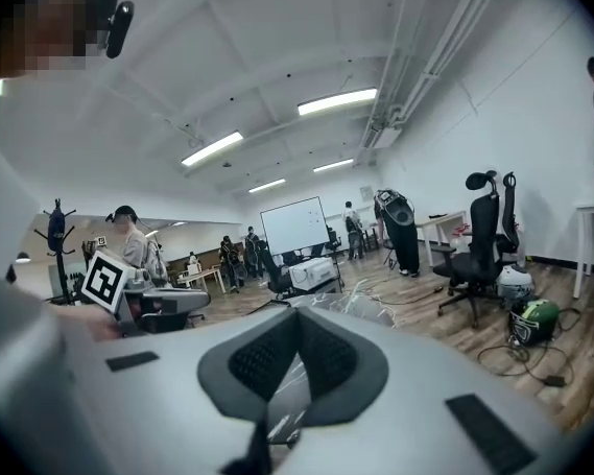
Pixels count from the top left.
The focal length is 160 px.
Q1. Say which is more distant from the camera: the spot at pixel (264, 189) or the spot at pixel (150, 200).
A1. the spot at pixel (264, 189)

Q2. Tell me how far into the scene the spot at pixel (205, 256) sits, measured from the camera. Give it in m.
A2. 5.3 meters

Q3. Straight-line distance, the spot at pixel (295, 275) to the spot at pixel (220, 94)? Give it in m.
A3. 3.1 meters

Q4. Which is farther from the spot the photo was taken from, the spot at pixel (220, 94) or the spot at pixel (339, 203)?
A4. the spot at pixel (339, 203)

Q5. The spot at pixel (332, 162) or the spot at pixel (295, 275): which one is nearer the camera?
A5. the spot at pixel (295, 275)

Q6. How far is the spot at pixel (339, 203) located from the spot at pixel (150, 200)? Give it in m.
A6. 5.3 meters

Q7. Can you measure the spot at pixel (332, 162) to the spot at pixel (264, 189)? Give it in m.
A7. 2.5 meters

